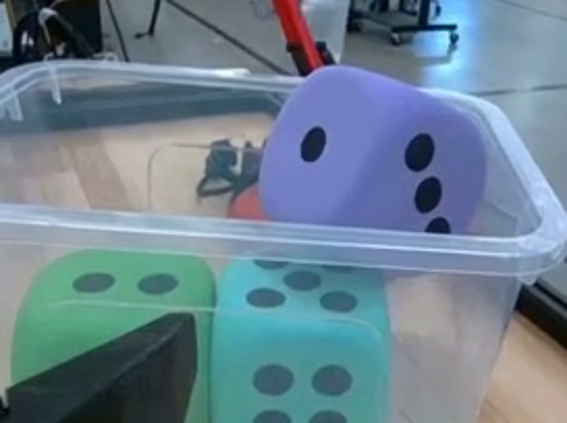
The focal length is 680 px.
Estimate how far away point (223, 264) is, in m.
0.23
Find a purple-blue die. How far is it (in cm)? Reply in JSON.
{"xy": [372, 162], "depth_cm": 28.3}
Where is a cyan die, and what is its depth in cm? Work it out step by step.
Pixel: (300, 351)
Edges: (210, 361), (389, 361)
Apparent size = 389 - 210 = 179 px
Actual size ≈ 6.7 cm
Distance = focal length × actual size / apparent size = 680 × 6.7 / 179 = 25.5 cm
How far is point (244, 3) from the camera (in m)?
5.22
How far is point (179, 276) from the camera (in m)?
0.23
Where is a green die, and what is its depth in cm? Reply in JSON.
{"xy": [104, 289], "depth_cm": 23.3}
